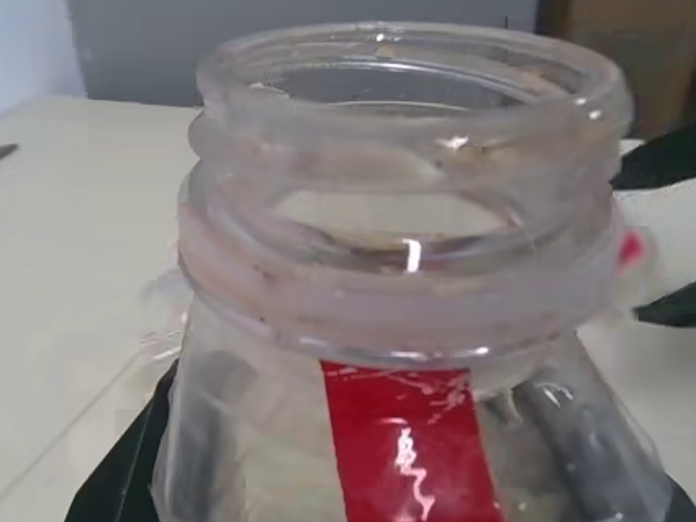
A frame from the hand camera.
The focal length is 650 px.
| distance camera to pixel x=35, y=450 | 25.2cm |
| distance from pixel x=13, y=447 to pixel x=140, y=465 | 22.8cm |
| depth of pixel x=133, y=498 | 6.2cm |
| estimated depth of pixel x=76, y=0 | 75.5cm |
